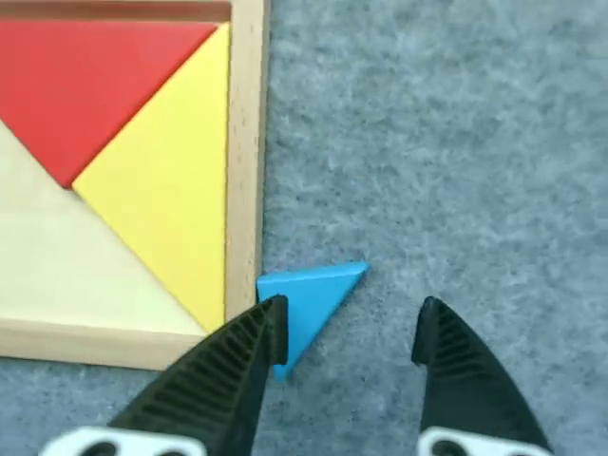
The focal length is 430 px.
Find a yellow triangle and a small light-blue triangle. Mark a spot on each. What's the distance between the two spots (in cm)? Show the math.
Yellow triangle: at (155, 184), depth ≈ 12.9 cm
Small light-blue triangle: at (315, 292), depth ≈ 12.5 cm
Offset across the image ≈ 5.8 cm
Depth offset = 12.9 − 12.5 = 0.4 cm
Straight-line distance = √(offset across the image² + depth offset²) = √(5.8² + 0.4²) = 5.8 cm
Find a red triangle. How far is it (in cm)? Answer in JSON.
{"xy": [77, 78], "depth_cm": 12.7}
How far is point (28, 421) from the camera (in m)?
0.159
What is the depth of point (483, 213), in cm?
12.7
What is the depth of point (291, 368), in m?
0.137
